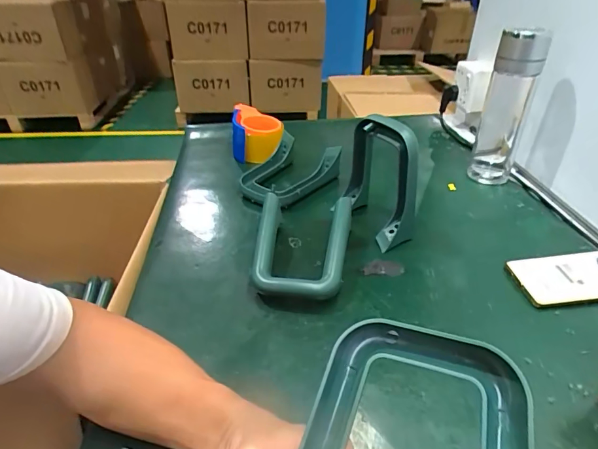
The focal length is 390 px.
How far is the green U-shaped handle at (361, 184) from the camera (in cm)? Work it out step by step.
Endpoints: (391, 118), (381, 252)
Actual size ≈ 19.0 cm
Apparent size = √((391 - 381)² + (252 - 118)²) = 134 px
Distance = focal length · actual size / apparent size = 390 · 19.0 / 134 = 55.3 cm
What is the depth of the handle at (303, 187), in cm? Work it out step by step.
Endpoints: (241, 175), (338, 175)
Actual size ≈ 16.9 cm
Apparent size = 338 - 241 = 97 px
Distance = focal length · actual size / apparent size = 390 · 16.9 / 97 = 67.9 cm
